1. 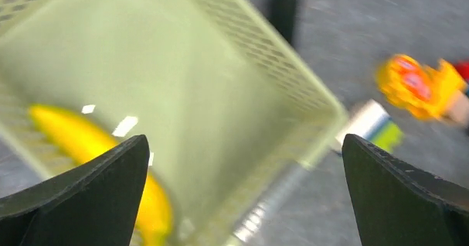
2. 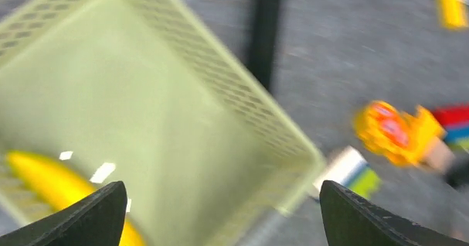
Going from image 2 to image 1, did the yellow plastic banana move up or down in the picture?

up

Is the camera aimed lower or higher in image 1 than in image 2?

lower

